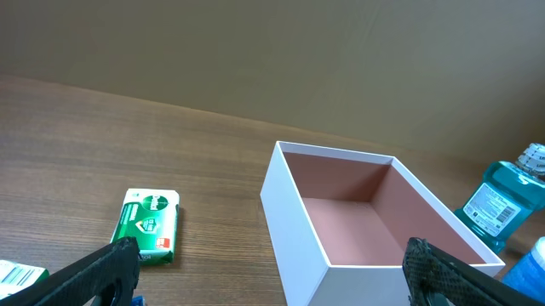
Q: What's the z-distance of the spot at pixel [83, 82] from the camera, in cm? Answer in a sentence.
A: From the lens, the spot at pixel [83, 82] is about 54.6 centimeters away.
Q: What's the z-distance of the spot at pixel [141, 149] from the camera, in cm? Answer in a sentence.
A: From the lens, the spot at pixel [141, 149] is about 42.5 centimeters away.
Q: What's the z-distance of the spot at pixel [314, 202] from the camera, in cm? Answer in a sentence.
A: From the lens, the spot at pixel [314, 202] is about 42.0 centimeters away.
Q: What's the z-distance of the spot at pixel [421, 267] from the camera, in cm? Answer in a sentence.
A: From the lens, the spot at pixel [421, 267] is about 8.5 centimeters away.
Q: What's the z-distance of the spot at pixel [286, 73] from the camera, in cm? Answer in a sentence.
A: From the lens, the spot at pixel [286, 73] is about 58.5 centimeters away.
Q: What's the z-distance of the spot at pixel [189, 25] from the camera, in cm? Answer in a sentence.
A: From the lens, the spot at pixel [189, 25] is about 51.4 centimeters away.
